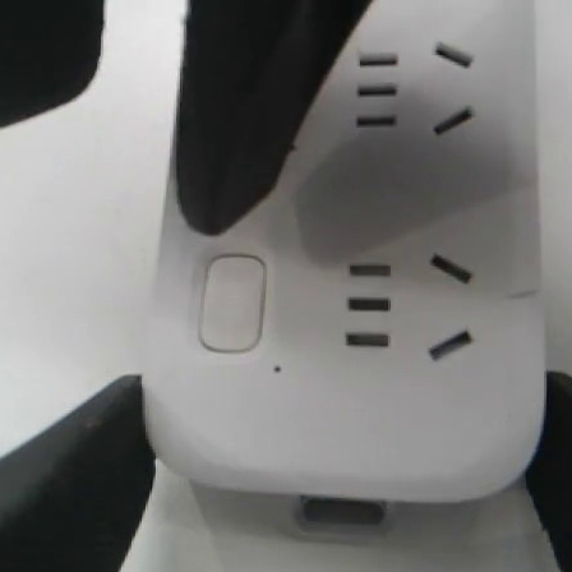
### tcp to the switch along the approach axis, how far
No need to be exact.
Approximately 1 cm

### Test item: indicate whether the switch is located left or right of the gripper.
Left

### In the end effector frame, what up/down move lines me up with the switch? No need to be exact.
Up by 3 cm

